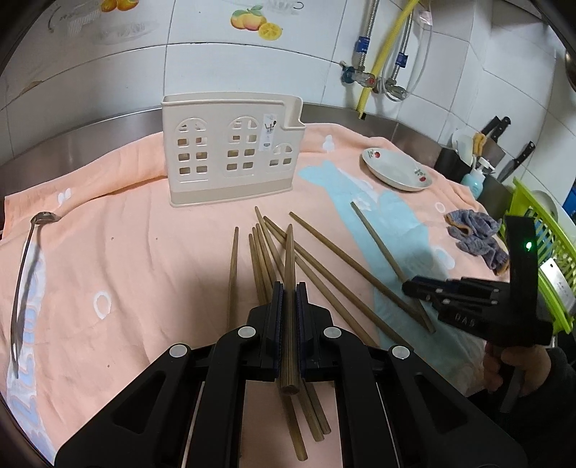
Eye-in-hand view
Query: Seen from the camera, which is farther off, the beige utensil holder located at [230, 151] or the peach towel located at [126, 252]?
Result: The beige utensil holder.
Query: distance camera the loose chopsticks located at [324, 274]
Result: 23.7 cm.
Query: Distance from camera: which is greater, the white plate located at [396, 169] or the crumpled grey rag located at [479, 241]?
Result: The white plate.
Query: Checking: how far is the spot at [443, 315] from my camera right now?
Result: 14.6 cm.
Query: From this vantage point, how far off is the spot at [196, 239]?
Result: 24.0 cm.
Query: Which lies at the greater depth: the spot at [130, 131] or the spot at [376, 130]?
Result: The spot at [376, 130].
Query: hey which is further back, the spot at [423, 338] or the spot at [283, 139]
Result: The spot at [283, 139].
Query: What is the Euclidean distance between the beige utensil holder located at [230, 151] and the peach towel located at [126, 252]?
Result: 17.5 cm.
